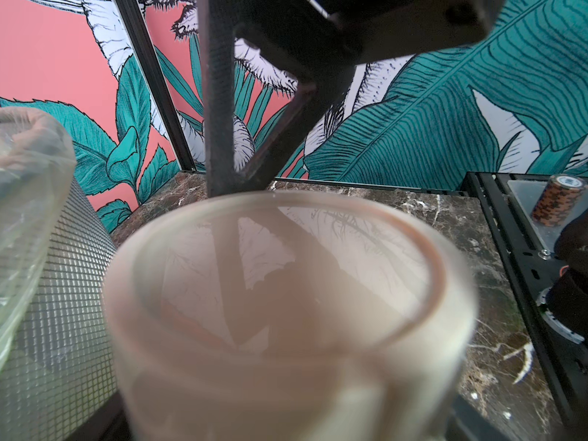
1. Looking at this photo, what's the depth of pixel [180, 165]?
73.9 cm
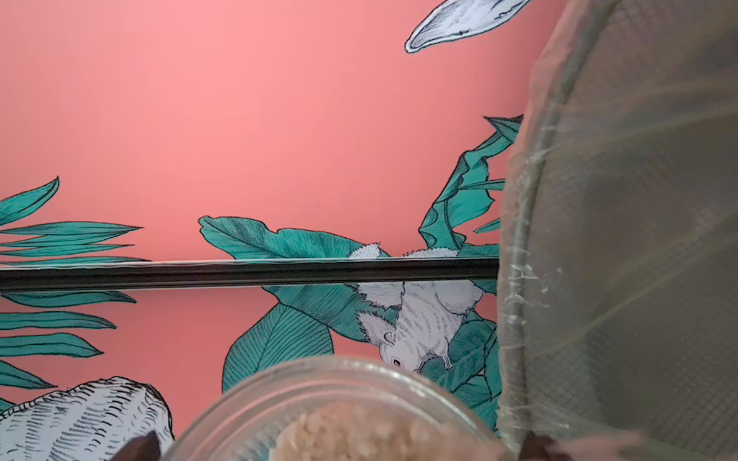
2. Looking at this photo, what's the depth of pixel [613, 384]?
18.7 cm
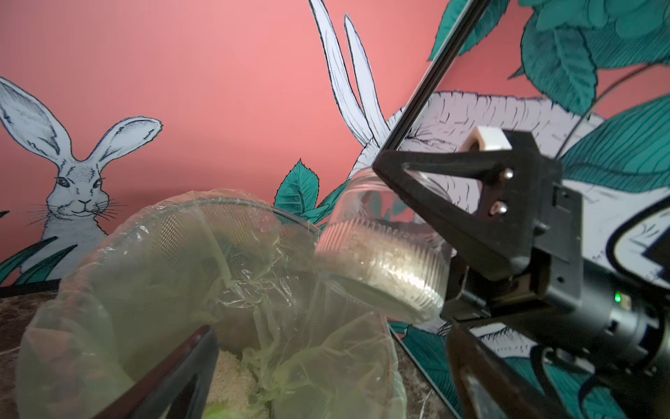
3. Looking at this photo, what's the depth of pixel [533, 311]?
10.9 cm
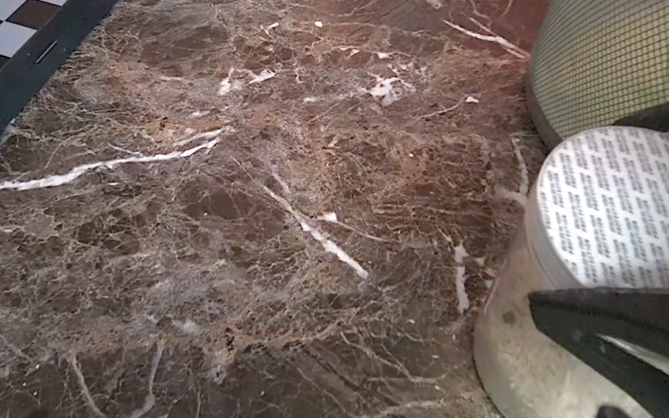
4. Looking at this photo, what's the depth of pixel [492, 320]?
25.1 cm
